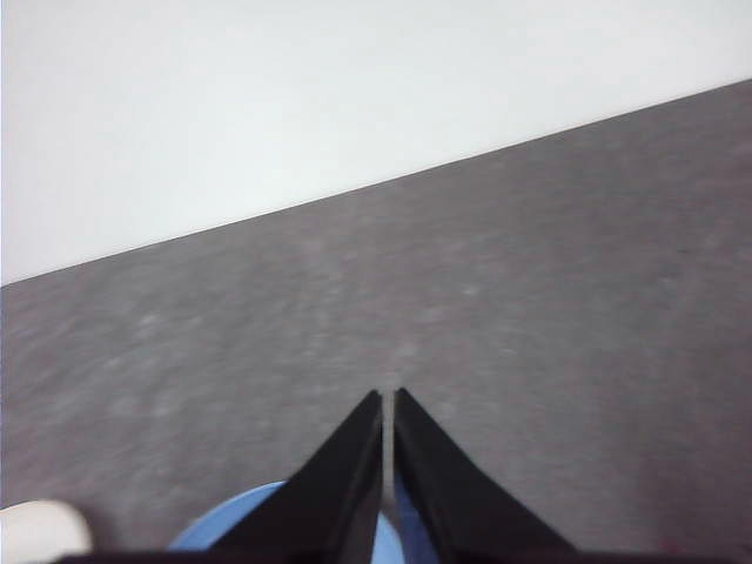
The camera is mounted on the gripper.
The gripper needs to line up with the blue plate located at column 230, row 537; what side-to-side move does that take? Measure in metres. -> Best guess: 0.021 m left.
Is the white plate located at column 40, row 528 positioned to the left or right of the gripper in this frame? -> For the white plate located at column 40, row 528, it's left.
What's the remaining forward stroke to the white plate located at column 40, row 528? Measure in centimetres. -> Roughly 22.3 cm ahead of the tips.
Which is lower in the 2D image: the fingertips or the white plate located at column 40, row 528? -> In the 2D image, the white plate located at column 40, row 528 appears lower than the fingertips.
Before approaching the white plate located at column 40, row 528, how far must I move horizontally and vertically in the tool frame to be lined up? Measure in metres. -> It's 0.280 m left and 0.271 m down.
